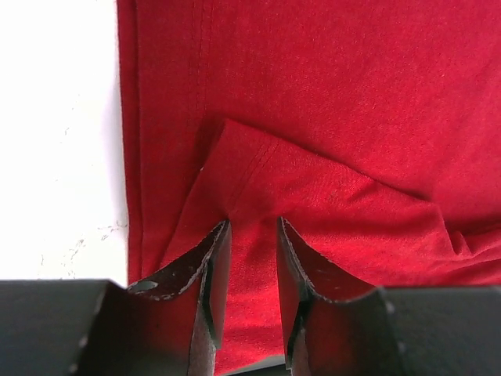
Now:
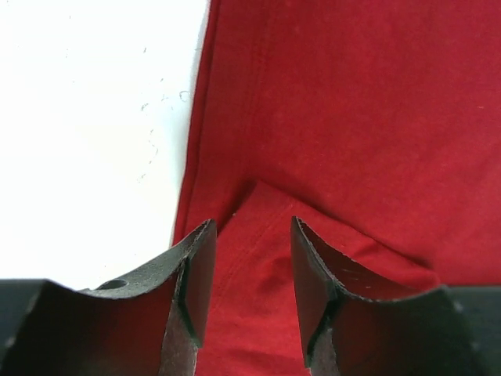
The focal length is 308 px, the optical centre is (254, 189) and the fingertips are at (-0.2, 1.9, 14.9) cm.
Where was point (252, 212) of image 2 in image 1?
[225, 164]
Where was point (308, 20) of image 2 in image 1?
out of view
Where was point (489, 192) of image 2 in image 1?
[488, 104]
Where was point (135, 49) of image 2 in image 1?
out of view
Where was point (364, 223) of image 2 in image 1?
[359, 159]
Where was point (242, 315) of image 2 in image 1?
[232, 291]
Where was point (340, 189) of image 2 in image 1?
[329, 120]
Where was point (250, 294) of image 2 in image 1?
[237, 265]
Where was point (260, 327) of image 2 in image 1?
[254, 300]
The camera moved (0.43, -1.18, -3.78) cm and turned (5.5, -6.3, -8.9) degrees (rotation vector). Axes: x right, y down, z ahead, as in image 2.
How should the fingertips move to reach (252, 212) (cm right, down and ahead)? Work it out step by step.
Same point in image 1: (225, 164)
Lens distortion: small
Without the rotation = (225, 164) rotated by (-5.5, 6.3, 8.9) degrees = (261, 192)
Parallax in y = 192 − 212 = -20 px
Pixels from centre = 192 − 189 = 3 px
Depth = (focal length × move down − pixels from centre × move ahead) / parallax = (308 × (-1.18) − 3 × (-3.78)) / (-20) = (-363.44 − (-11.34)) / (-20) = -352.1 / (-20) = 17.6 cm
Right of the camera = (x − centre x) × depth / focal length = (252 − 254) × 17.6 / 308 = -0.1 cm
Down from the camera = (y − centre y) × depth / focal length = (212 − 189) × 17.6 / 308 = 1.3 cm
From the fingertips = (right, down, depth) − fingertips = (-0.1, 1.3, 17.6) − (-0.2, 1.9, 14.9) = (0.1, -0.6, 2.7) cm
Between the fingers? no
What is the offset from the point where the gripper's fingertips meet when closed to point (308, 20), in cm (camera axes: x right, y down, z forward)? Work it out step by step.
Same point in image 1: out of view, so can't triangulate
Depth ≈ 13.6 cm
Right of the camera = (x − centre x) × depth / focal length = (308 − 254) × 13.6 / 308 = 2.4 cm
Down from the camera = (y − centre y) × depth / focal length = (20 − 189) × 13.6 / 308 = -7.5 cm
From the fingertips = (right, down, depth) − fingertips = (2.4, -7.5, 13.6) − (-0.2, 1.9, 14.9) = (2.6, -9.4, -1.3) cm
Between the fingers? no
